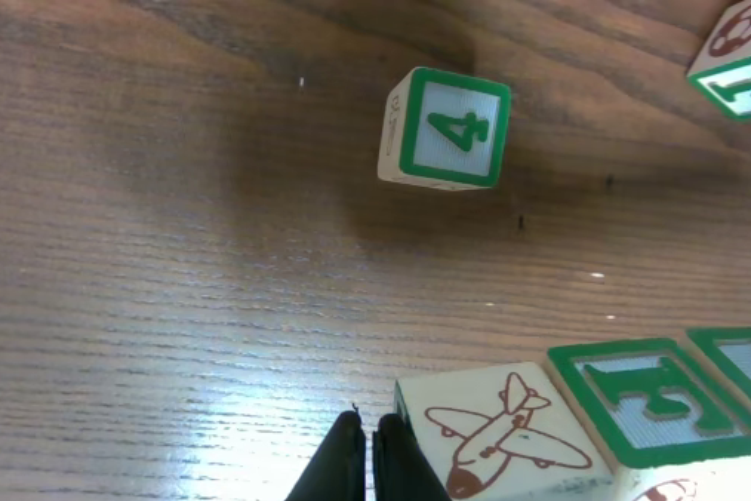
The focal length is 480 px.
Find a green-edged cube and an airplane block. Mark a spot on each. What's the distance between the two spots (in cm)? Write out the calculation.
Green-edged cube: pixel (449, 108), depth: about 13.3 cm
Airplane block: pixel (514, 460), depth: about 8.2 cm
Difference across the image: about 7.7 cm
Depth difference = 13.3 - 8.2 = 5.1 cm
Straight-line distance = sqrt(difference across the image^2 + depth difference^2) = sqrt(7.7^2 + 5.1^2) = 9.2 cm
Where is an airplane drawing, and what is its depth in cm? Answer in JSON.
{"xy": [498, 436], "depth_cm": 8.5}
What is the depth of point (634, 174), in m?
0.18
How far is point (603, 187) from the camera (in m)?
0.18
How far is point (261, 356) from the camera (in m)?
0.16
